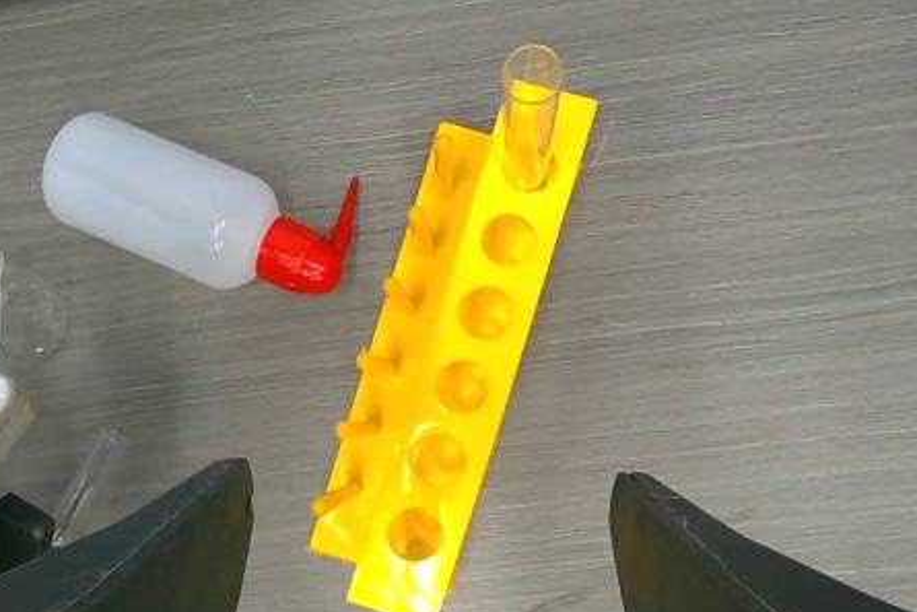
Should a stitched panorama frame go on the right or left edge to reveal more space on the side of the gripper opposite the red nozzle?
right
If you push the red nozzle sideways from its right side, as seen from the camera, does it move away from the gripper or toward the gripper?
away from the gripper
